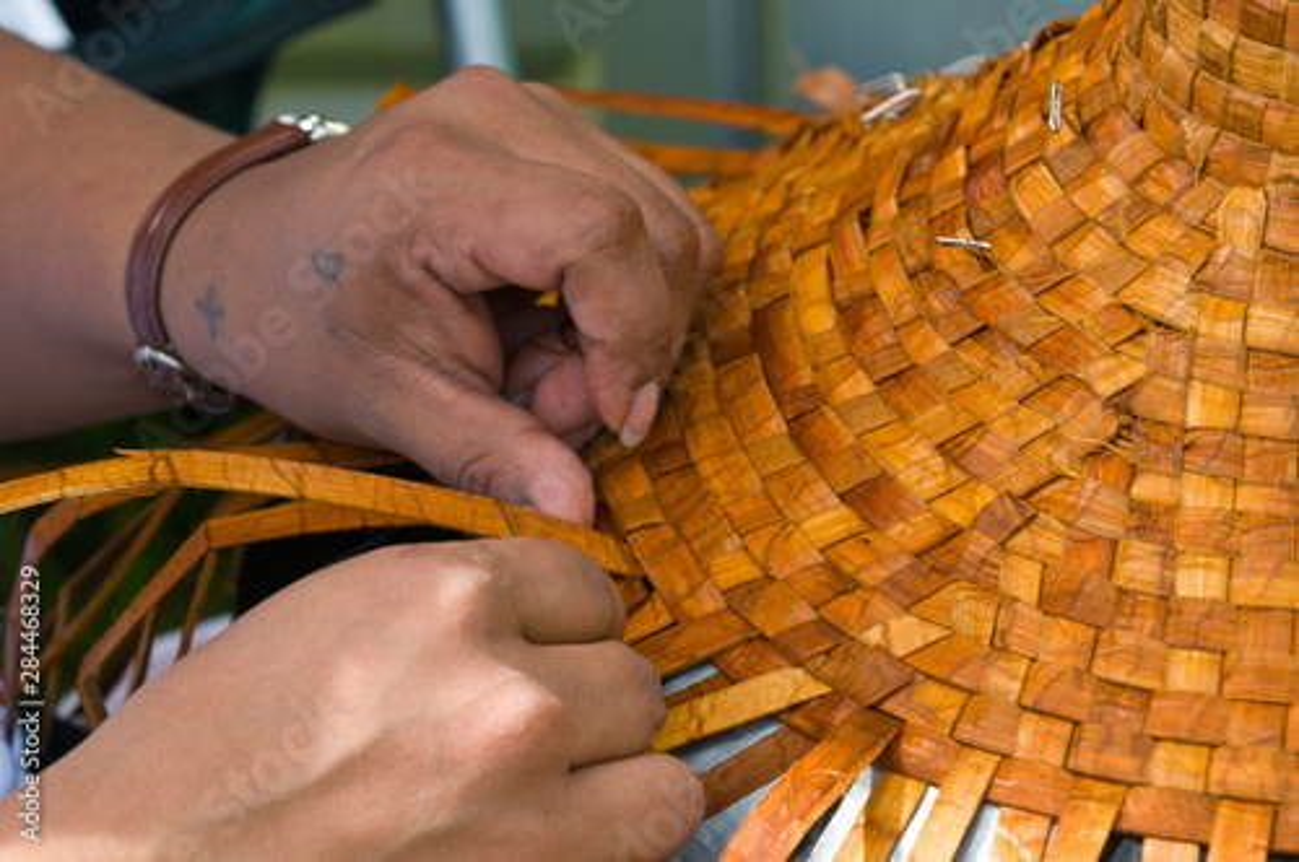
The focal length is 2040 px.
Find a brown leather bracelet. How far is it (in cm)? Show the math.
Position in the image: (167, 229)
Edges: (149, 380), (279, 118)
Span in the image = √((279 - 149)² + (380 - 118)²) = 292 px
Physical span ≈ 6.2 cm
Distance = focal length · physical span / span in the image = 2040 · 6.2 / 292 = 43.3 cm
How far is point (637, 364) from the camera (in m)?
0.378
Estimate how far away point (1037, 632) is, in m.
0.337
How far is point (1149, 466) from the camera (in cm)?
34.1
